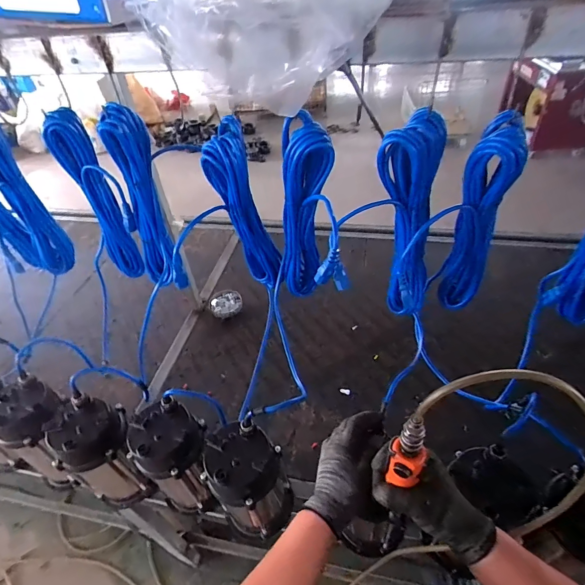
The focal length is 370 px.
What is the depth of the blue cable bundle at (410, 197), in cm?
62.2
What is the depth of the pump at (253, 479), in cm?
69.4
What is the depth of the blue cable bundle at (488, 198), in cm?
61.5
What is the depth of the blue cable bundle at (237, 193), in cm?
68.3
